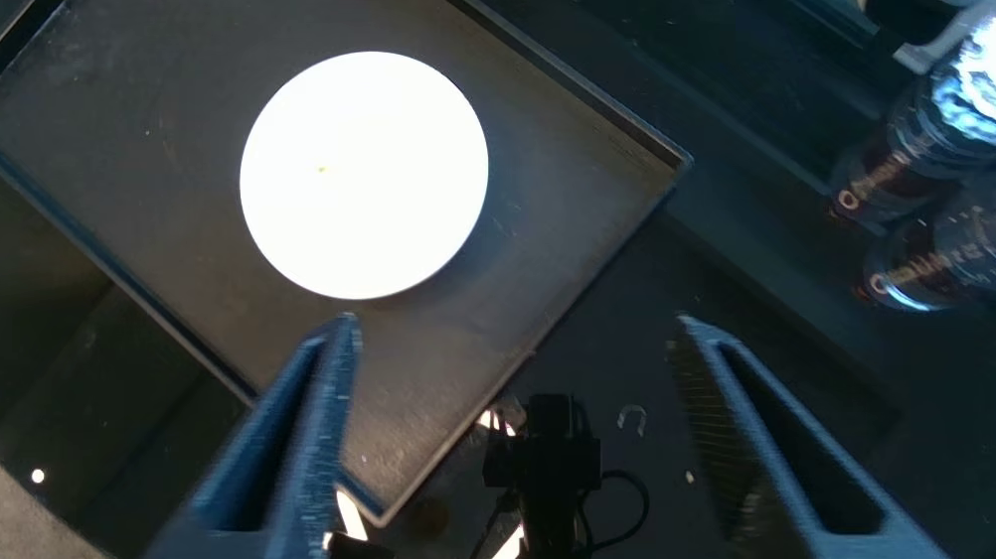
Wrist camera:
1. 20 cm wide hole, the dish located at (365, 176) pass or not
Write 1 for yes and 0 for no.
1
2. At what distance from the camera does the dish located at (365, 176) appear, in centimetres? Round it.
around 32 cm
